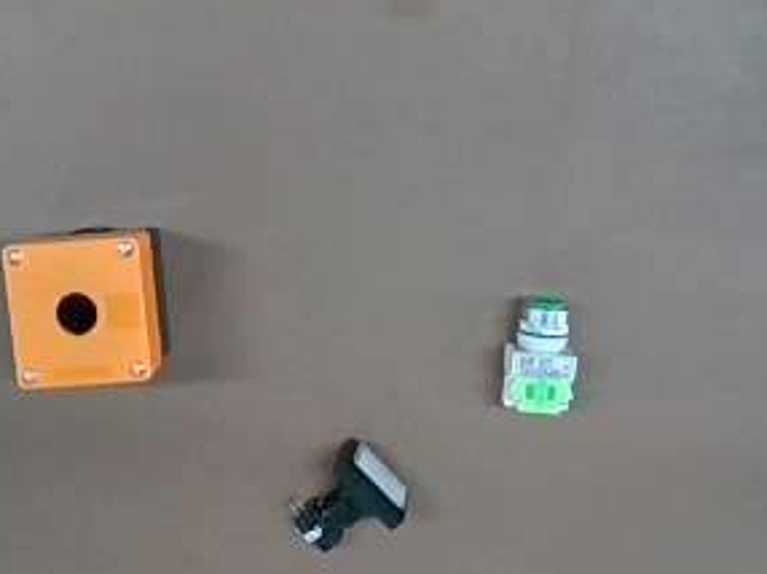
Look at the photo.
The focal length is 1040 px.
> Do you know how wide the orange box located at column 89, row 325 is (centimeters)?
8.0 centimeters
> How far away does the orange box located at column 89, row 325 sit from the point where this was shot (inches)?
21.6 inches
